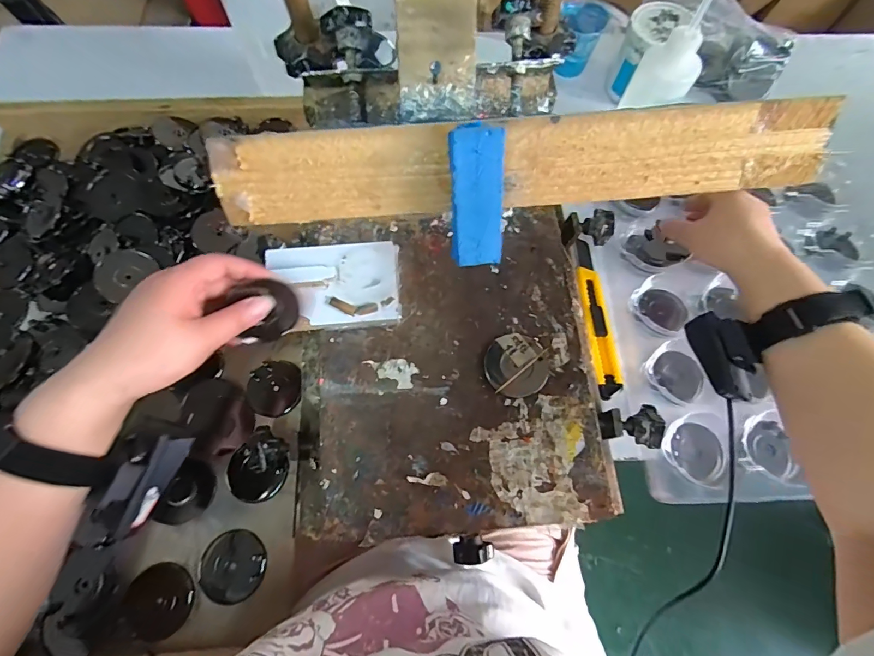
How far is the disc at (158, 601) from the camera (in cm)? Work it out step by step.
Opposite edges: (159, 562), (159, 641)
Actual size parallel to the image plane ~ 6.7 cm
Size in pixels = 641 - 562 = 79 px
Focal length ~ 410 px
Distance from the camera = focal length * actual size / size in pixels = 410 * 6.7 / 79 = 34.8 cm
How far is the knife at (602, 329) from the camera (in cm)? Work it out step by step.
Opposite edges: (576, 240), (613, 395)
Actual size parallel to the image plane ~ 17.4 cm
Size in pixels = sqrt((613 - 576)**2 + (395 - 240)**2) = 159 px
Distance from the camera = focal length * actual size / size in pixels = 410 * 17.4 / 159 = 44.9 cm
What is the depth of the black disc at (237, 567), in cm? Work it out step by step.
Opposite edges: (232, 529), (232, 605)
Actual size parallel to the image plane ~ 6.6 cm
Size in pixels = 605 - 529 = 76 px
Distance from the camera = focal length * actual size / size in pixels = 410 * 6.6 / 76 = 35.6 cm
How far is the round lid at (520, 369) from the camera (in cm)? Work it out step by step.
Opposite edges: (482, 365), (550, 365)
Actual size parallel to the image plane ~ 5.9 cm
Size in pixels = 550 - 482 = 68 px
Distance from the camera = focal length * actual size / size in pixels = 410 * 5.9 / 68 = 35.6 cm
